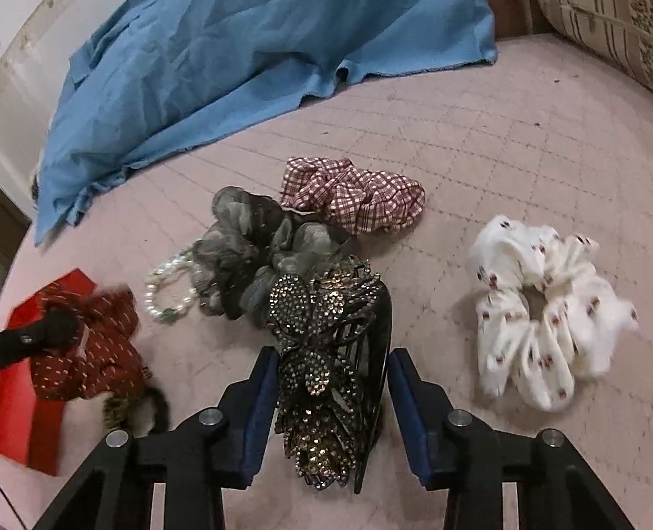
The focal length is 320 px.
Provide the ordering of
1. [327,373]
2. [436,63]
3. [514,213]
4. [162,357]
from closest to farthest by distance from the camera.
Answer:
[327,373], [514,213], [162,357], [436,63]

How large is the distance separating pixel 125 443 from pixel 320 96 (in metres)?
0.431

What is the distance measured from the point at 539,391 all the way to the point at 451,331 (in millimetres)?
64

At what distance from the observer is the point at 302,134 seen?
34.2 centimetres

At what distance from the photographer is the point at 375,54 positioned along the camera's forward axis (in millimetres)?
396

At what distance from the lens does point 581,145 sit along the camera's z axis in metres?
0.195

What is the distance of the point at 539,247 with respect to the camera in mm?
125

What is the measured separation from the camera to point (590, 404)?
0.103 meters

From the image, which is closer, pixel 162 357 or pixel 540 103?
pixel 162 357

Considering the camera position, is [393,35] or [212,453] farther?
[393,35]

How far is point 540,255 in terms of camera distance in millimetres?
122

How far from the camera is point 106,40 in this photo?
51.1 centimetres

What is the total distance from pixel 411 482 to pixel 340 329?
0.082 meters

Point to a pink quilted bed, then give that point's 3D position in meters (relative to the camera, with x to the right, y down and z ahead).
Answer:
[522,160], at (0.152, -0.082, 0.208)

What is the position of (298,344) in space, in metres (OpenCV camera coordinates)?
(-0.010, 0.029, 0.116)

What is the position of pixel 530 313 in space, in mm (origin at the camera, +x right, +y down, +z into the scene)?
(100, 24, 135)

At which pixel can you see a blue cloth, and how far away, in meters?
(259, 29), 0.359 meters

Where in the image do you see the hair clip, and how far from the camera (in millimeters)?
(321,365), 108 millimeters

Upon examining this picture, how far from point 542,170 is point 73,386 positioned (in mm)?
355

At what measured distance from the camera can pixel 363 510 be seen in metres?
0.117
